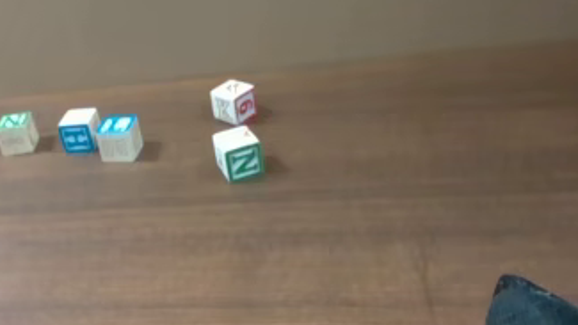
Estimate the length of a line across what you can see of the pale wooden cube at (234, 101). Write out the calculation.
Physical size ≈ 4.1 cm
Opposite edges: (212, 105), (256, 99)
Size in pixels = √((256 − 212)² + (105 − 99)²) = 44 px
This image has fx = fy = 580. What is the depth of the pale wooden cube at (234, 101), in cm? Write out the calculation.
Distance = focal length × physical size ÷ size in pixels = 580 × 4.1 ÷ 44 = 54.0 cm
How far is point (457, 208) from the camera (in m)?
0.39
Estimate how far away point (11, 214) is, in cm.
46.3
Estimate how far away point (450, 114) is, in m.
0.50
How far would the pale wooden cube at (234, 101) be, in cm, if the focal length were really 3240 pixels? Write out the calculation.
Distance = focal length × physical size ÷ size in pixels = 3240 × 4.1 ÷ 44 = 301.9 cm
